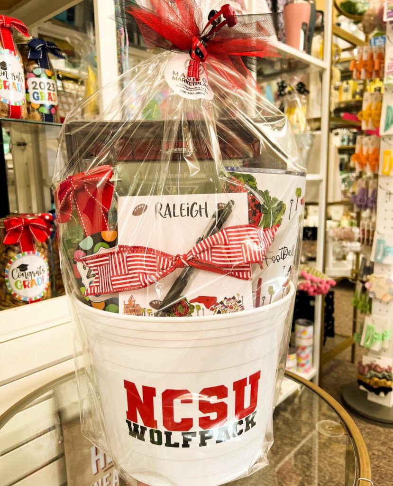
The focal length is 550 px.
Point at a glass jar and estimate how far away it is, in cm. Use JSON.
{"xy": [39, 86], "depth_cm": 85.5}
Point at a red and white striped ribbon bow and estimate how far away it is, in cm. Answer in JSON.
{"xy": [163, 264], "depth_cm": 51.7}
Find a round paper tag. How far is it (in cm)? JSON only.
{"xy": [186, 81], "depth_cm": 58.0}
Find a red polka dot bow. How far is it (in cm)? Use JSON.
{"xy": [86, 199], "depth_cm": 54.7}
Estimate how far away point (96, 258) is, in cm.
53.6
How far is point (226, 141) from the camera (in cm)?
65.9
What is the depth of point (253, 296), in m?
0.55
